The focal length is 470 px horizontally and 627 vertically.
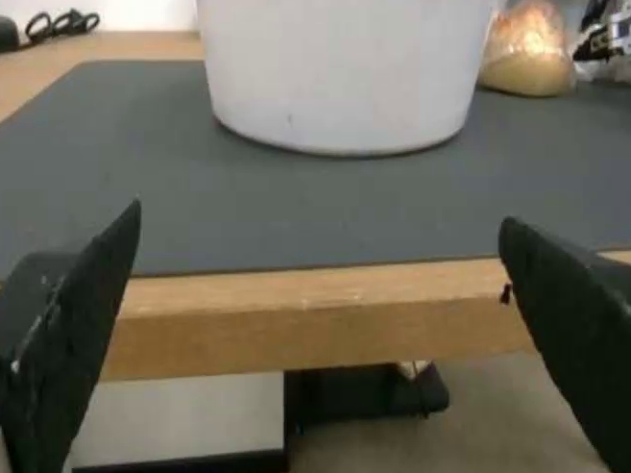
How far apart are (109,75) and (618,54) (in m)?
0.507

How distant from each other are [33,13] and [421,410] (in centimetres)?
110.2

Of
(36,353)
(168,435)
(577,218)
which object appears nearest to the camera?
(36,353)

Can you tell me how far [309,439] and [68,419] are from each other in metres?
1.160

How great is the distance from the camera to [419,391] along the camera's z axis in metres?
1.272

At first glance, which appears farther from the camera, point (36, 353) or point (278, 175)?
point (278, 175)

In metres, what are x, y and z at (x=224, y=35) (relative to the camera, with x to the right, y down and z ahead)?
(-0.055, -0.091, 0.278)

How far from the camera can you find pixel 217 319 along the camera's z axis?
17.7 cm

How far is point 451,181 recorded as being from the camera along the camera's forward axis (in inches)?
11.10

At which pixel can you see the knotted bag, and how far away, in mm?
[528, 46], 434 mm

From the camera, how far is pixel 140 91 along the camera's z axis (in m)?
0.414

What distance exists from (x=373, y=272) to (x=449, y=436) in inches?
44.60

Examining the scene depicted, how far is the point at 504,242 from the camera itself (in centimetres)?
12.8

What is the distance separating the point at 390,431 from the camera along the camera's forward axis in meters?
1.226

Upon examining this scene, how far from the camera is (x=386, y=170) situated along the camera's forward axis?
29.0 cm

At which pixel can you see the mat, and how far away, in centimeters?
[110,173], 26.7 centimeters

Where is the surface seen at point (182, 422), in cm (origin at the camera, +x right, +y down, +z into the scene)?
(-30.0, 31.4, 103.6)

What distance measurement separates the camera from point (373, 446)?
1.184m

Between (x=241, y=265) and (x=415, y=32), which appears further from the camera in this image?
(x=415, y=32)
